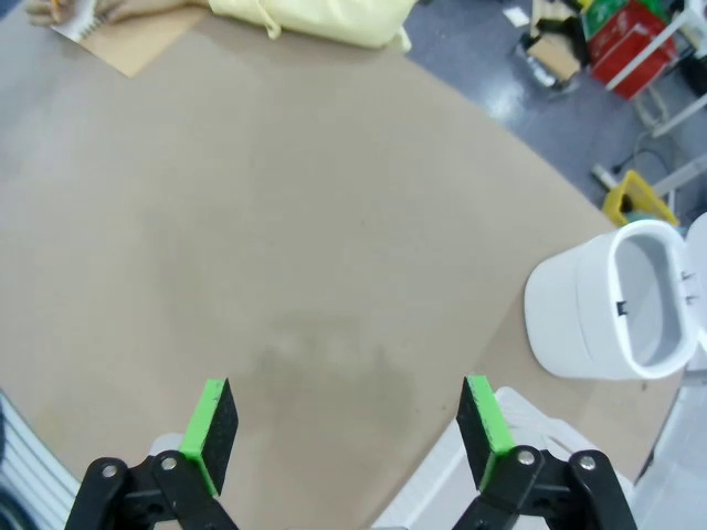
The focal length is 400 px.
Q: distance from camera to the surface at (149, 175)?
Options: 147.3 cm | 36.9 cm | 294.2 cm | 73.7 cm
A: 36.9 cm
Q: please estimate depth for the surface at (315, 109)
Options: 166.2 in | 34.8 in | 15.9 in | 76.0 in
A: 15.9 in
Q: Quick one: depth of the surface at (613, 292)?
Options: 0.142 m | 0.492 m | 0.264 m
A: 0.264 m
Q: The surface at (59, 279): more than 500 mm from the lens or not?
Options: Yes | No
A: No
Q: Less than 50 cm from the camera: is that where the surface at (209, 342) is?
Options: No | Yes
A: Yes
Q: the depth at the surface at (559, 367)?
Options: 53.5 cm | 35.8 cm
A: 35.8 cm
